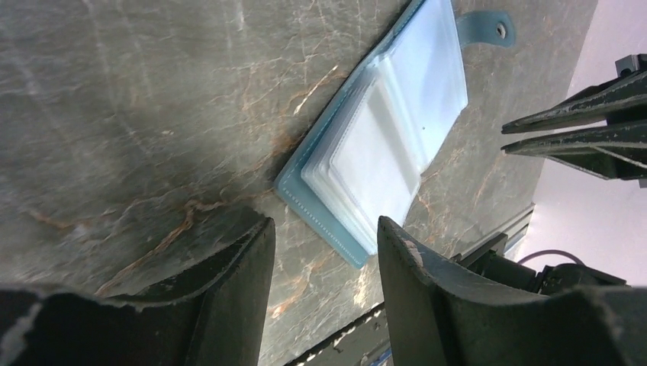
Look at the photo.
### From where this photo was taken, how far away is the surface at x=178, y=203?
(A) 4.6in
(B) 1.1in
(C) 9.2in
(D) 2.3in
(A)

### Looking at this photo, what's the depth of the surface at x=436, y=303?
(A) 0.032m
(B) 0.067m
(B)

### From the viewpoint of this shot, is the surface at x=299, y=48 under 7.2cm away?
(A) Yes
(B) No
(B)

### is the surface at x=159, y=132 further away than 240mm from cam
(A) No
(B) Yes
(A)

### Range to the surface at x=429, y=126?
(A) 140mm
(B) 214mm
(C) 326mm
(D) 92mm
(B)

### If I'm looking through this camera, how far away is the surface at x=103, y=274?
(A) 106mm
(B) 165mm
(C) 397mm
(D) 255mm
(A)

